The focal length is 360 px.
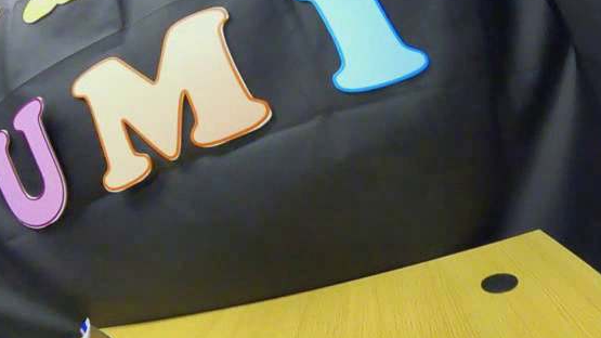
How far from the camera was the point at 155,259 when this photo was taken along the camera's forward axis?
25.71 inches

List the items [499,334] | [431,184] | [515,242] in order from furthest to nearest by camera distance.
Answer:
[431,184], [515,242], [499,334]

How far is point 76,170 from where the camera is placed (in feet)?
2.181

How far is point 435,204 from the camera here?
60.1 cm

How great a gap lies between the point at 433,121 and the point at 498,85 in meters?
0.170

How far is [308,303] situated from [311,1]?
0.641m

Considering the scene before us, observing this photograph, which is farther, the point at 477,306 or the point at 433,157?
the point at 433,157

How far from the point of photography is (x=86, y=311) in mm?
675

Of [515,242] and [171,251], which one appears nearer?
[515,242]

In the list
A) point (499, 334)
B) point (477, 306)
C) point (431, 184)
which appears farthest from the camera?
point (431, 184)

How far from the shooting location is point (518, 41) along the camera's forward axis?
22.56 inches

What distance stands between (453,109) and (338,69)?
8.75 inches

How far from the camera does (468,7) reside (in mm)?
583

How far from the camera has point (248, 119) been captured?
0.634 m

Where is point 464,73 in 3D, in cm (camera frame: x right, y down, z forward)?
(29.8, -22.1, 58.6)

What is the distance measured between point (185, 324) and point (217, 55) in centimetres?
59.4

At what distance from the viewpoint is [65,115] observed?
0.664 meters

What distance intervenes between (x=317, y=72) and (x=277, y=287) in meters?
0.468

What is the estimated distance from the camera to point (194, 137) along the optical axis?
644mm

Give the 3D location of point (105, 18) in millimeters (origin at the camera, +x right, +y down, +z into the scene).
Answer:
(-455, -438, 664)

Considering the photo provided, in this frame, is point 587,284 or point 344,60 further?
point 344,60

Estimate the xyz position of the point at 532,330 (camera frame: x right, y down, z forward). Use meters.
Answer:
(0.247, 0.178, 0.267)

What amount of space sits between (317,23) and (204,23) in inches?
8.92
